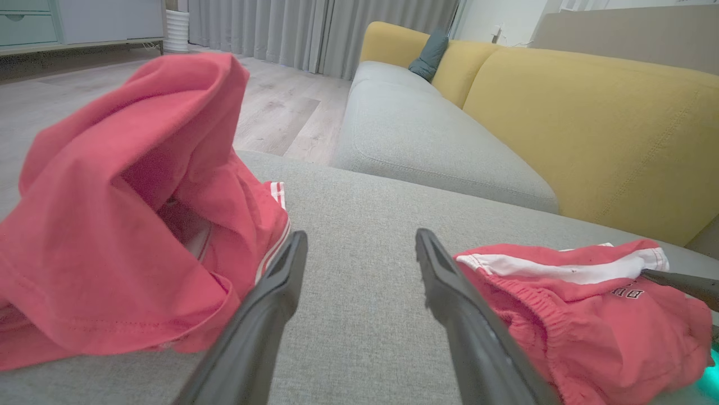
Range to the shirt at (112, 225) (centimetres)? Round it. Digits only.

11

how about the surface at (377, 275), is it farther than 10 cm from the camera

Yes.

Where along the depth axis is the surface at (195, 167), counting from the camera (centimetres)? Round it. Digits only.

17

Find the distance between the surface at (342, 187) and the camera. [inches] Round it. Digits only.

15

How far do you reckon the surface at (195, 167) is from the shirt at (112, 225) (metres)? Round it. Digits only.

0.07

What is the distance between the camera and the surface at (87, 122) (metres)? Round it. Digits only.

0.14

